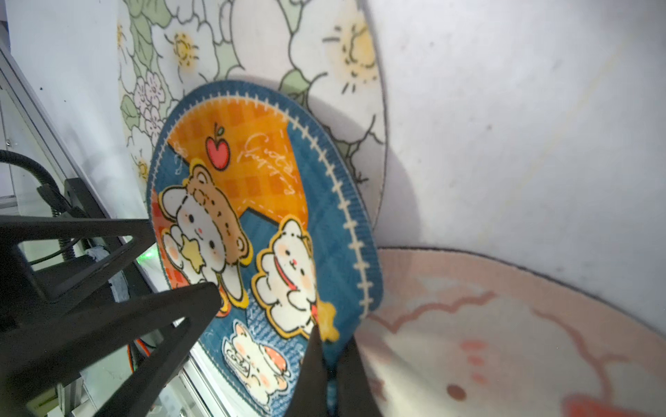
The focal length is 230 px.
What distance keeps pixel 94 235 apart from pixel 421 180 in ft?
0.578

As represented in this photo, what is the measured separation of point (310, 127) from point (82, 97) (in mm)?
213

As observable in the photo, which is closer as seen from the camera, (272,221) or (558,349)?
(558,349)

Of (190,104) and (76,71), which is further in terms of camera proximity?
(76,71)

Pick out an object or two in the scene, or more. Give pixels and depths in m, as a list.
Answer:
- pale pink coaster [504, 342]: 0.070 m

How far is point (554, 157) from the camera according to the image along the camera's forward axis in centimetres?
5.4

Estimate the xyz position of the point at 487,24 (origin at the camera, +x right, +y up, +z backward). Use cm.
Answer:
(3.7, 3.9, -5.4)

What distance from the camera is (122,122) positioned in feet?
0.497

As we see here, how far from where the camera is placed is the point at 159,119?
4.95 inches

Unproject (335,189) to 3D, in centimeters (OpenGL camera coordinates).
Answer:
(0.2, 0.5, -7.3)

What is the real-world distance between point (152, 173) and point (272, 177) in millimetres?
98

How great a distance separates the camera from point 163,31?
0.349 feet

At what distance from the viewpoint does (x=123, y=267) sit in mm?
151

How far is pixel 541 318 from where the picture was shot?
0.210 feet

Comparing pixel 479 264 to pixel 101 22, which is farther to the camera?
pixel 101 22

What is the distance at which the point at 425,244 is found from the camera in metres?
0.075

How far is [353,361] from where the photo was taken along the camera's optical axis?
73 millimetres
